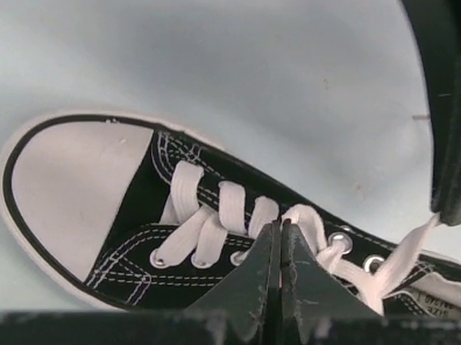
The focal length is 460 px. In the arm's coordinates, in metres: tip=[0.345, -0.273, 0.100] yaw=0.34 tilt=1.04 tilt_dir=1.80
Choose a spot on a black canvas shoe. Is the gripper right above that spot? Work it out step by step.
Black canvas shoe: at (127, 207)
Spot straight below the gripper: (252, 241)
Offset right in the image ≈ -0.055 m
Offset up in the image ≈ 0.013 m
Image right, in the arm's axes = (cos(yaw), sin(yaw)) = (cos(0.34), sin(0.34)) = (0.943, 0.333)
Image up, in the arm's axes = (-sin(yaw), cos(yaw)) = (-0.333, 0.943)
Move = offset right · image right + offset up · image up = -0.055 · (0.943, 0.333) + 0.013 · (-0.333, 0.943) = (-0.056, -0.006) m
Goal = tip + move = (0.345, -0.273) + (-0.056, -0.006) = (0.289, -0.279) m
Length of the move = √((-0.056)² + (-0.006)²) = 0.056 m
Lined up (within 0.02 m)? 0.056 ≥ 0.02, so no
